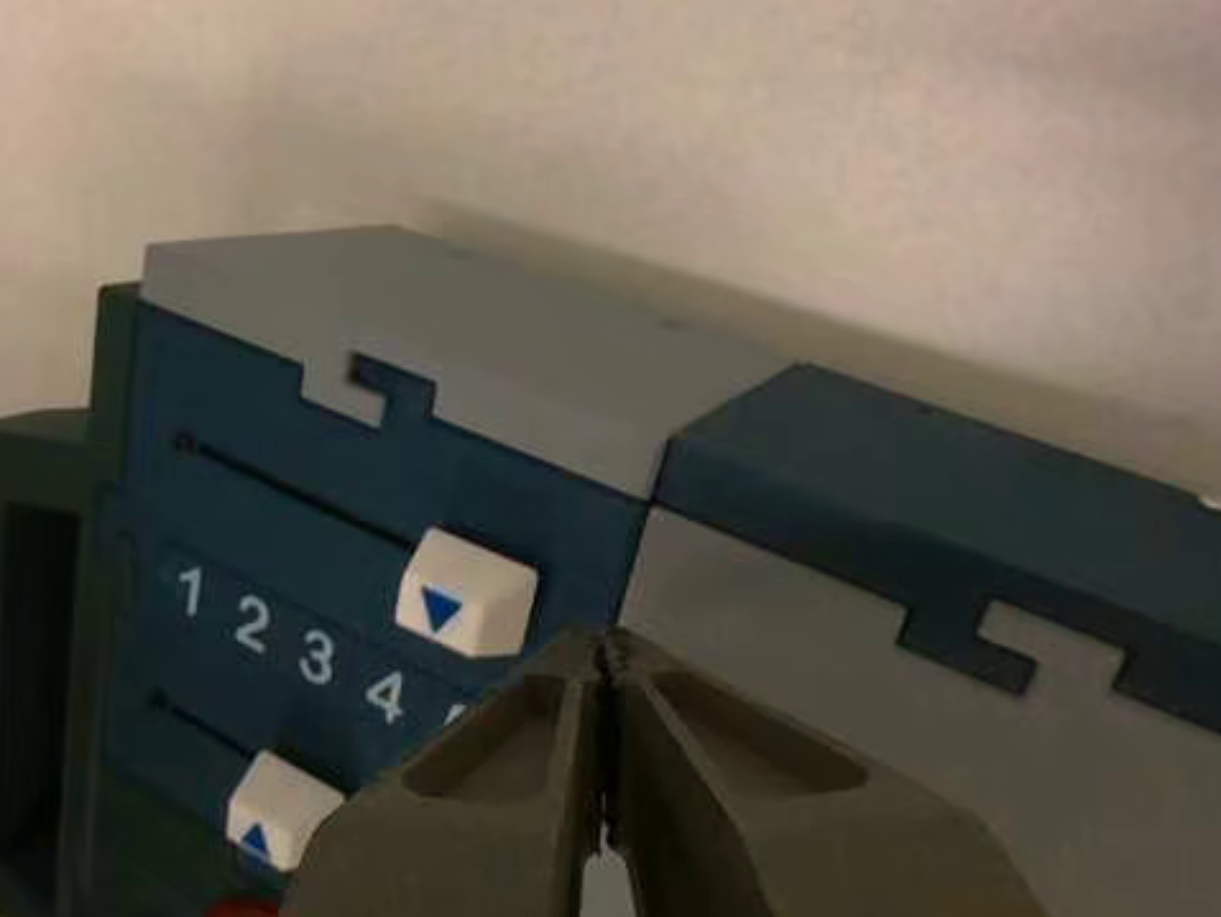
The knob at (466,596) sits 6.2in from the camera.
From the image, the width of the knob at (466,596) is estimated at 0.8in.
